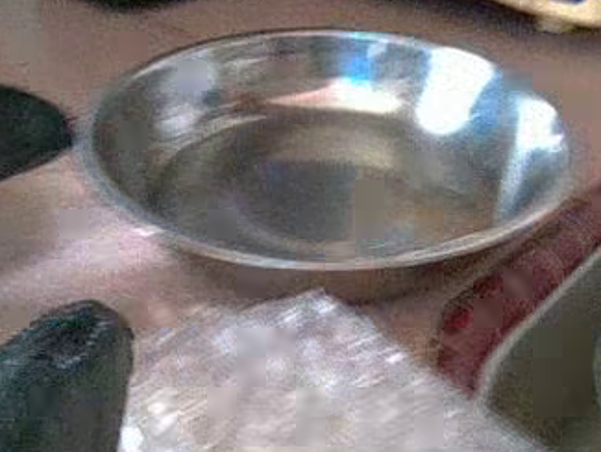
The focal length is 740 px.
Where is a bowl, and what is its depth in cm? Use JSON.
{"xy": [324, 143], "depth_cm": 27.9}
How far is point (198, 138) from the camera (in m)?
0.284
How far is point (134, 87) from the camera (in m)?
0.261
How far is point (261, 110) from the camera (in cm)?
29.0
